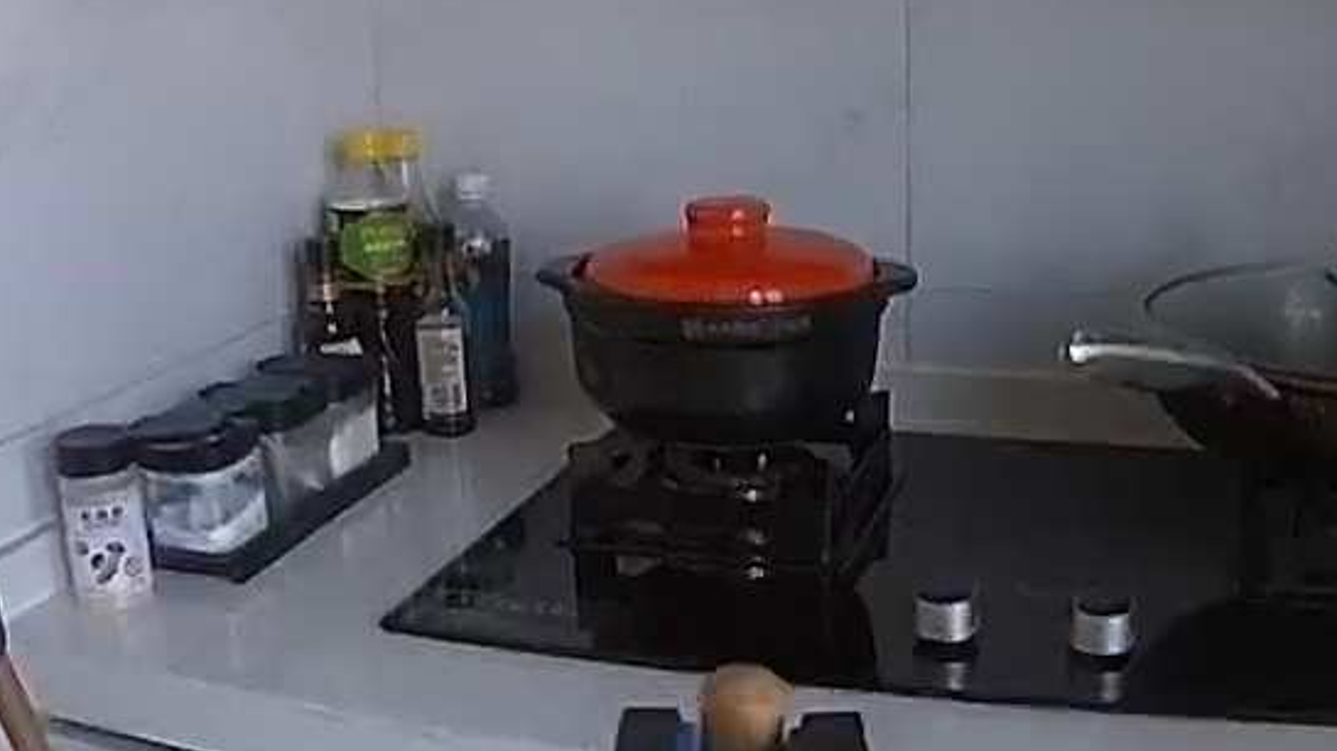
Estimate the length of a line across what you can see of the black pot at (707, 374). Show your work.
True size: about 19.6 cm
Edges: (571, 351), (875, 355)
Size in pixels = sqrt((875 - 571)^2 + (355 - 351)^2) = 304 px
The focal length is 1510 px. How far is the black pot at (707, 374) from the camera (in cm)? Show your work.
Depth = focal length * true size / size in pixels = 1510 * 19.6 / 304 = 97.4 cm
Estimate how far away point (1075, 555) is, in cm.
94.6
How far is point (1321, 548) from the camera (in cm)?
84.1
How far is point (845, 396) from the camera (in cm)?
97.8
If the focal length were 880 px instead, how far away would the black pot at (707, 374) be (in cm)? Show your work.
Depth = focal length * true size / size in pixels = 880 * 19.6 / 304 = 56.7 cm
